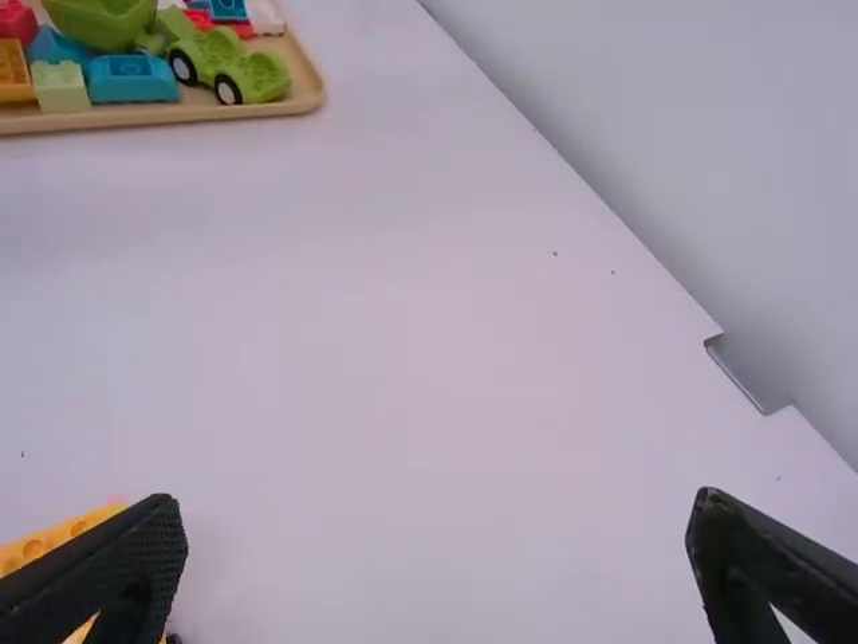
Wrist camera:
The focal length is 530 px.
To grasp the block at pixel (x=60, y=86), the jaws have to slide left.
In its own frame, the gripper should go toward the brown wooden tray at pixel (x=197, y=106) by 0.187 meters to the left and 0.050 meters up.
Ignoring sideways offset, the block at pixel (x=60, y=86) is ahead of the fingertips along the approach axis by 0.338 meters.
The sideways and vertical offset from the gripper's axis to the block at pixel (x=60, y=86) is 0.266 meters to the left and 0.066 meters up.
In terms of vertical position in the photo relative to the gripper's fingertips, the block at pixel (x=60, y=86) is further up.
